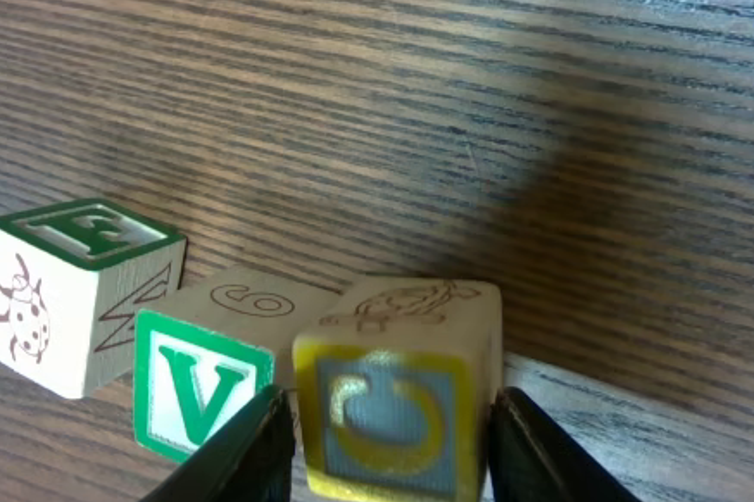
claw alignment to the yellow-faced block: Right by 2 millimeters / up by 17 millimeters.
